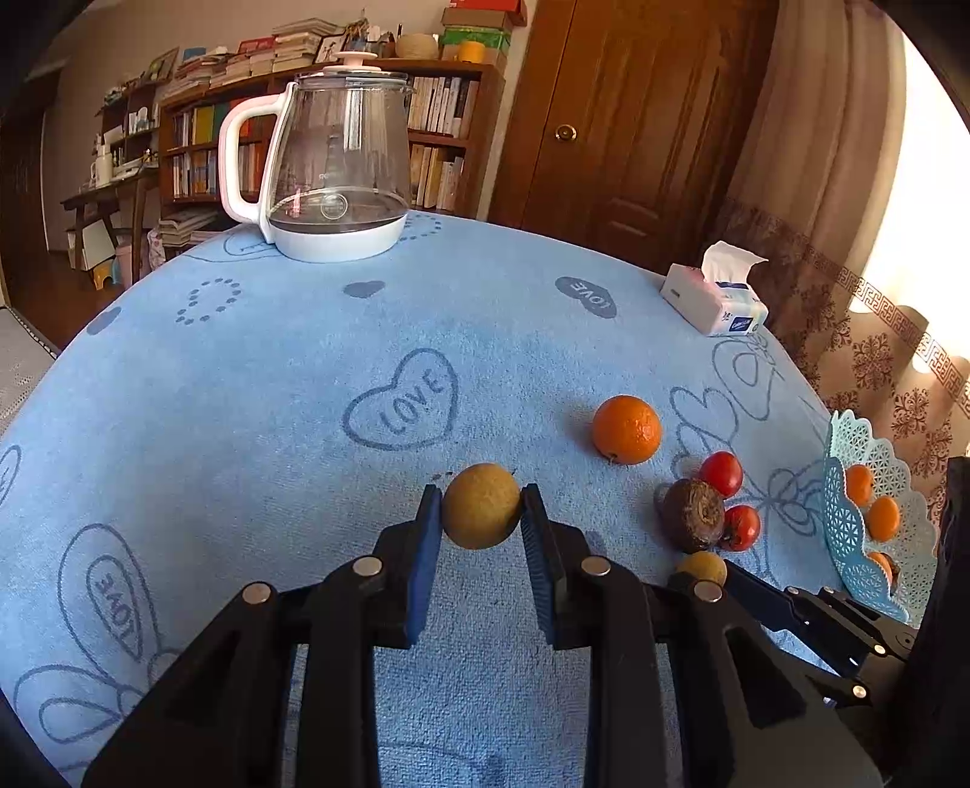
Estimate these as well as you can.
Hooking the tissue pack and towing it leftward across the picture would take it which way, toward the centre or away from the centre? -> toward the centre
Moving the tissue pack which way, right or left, would make it more off-centre in the picture? -> right
Sweeping your eyes right to left across the picture, which one do you see second, the dark brown fruit at pixel 692,513 or the tan round fruit at pixel 479,510? -> the tan round fruit
Sliding the dark brown fruit at pixel 692,513 straight sideways in the image until it meets the tan round fruit at pixel 479,510, which direction would it travel: left or right? -> left
If a depth cutoff kept only the closer of the tissue pack and the dark brown fruit at pixel 692,513, would the tissue pack be kept? -> no
